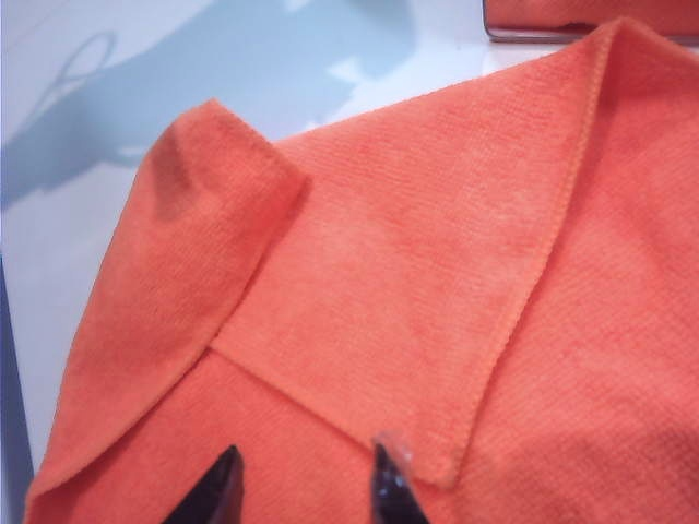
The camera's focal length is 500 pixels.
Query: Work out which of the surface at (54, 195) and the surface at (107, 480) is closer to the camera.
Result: surface at (107, 480)
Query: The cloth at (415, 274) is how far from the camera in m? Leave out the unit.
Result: 0.169
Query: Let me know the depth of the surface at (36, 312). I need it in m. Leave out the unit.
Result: 0.247
